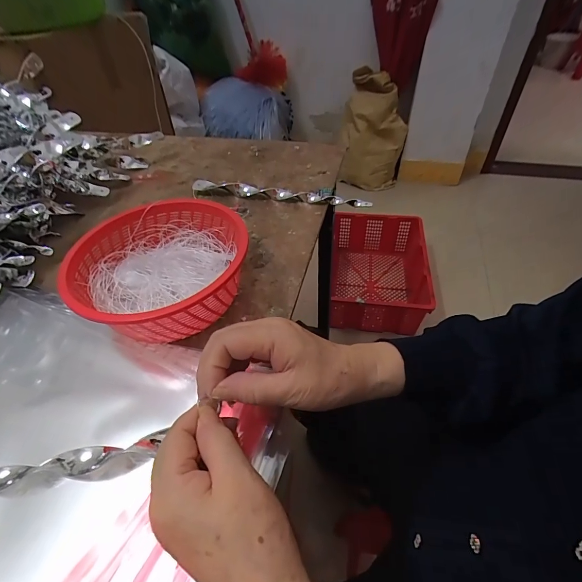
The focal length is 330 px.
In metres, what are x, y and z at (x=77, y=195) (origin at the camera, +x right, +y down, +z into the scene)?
(-0.349, -0.156, 0.546)

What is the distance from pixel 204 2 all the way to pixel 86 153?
4.636 ft

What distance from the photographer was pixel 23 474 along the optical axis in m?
0.255

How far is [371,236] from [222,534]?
1.383 meters

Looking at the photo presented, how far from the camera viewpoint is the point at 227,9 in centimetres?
148.2

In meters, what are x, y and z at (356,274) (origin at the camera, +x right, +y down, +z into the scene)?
(0.283, -0.070, 1.439)

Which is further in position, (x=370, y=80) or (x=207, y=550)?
(x=370, y=80)

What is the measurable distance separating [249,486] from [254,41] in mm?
1918

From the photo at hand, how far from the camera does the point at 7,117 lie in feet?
1.525

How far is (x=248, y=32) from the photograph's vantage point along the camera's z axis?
151.8cm

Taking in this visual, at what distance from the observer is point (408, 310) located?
42.38 inches

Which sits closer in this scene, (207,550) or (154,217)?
(207,550)

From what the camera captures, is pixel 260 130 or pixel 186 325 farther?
pixel 260 130

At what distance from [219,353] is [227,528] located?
0.334 ft

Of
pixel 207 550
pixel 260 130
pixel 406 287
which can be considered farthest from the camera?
pixel 260 130

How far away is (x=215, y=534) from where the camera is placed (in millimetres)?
167

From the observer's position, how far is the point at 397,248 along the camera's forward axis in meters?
1.490

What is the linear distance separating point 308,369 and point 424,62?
187.4cm

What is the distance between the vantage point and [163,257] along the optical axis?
1.314ft

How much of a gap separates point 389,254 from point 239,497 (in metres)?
1.434

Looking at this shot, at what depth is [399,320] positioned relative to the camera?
3.728ft

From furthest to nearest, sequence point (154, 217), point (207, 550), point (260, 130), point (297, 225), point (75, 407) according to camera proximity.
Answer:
point (260, 130) > point (297, 225) > point (154, 217) > point (75, 407) > point (207, 550)

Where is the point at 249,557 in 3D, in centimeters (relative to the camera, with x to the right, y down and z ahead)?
(-2.0, 13.0, 16.3)
